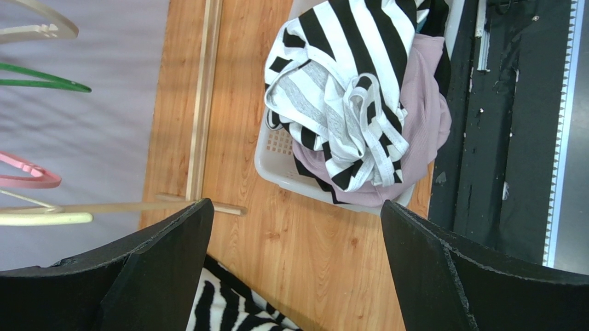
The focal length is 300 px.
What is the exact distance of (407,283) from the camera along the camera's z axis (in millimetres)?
112

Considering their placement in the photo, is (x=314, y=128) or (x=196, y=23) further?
(x=196, y=23)

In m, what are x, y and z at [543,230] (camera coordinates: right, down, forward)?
(0.345, 0.087, 0.417)

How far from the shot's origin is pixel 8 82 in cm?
52.9

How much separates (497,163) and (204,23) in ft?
2.281

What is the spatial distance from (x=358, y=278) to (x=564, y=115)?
39.9 cm

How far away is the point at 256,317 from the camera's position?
53.0cm

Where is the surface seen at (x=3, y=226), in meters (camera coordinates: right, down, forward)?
(-0.556, 0.110, 0.559)

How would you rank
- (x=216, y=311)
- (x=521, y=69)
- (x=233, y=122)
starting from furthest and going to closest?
1. (x=233, y=122)
2. (x=216, y=311)
3. (x=521, y=69)

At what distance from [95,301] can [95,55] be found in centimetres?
78.2

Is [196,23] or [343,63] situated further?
[196,23]

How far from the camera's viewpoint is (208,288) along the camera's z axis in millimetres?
567

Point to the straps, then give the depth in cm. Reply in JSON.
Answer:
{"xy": [366, 131], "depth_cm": 30.7}

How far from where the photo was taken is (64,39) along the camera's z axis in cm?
60.8

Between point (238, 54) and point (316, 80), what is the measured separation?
427 mm

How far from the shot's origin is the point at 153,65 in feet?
2.595

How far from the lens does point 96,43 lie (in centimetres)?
66.4

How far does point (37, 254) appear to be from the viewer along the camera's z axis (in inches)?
23.98
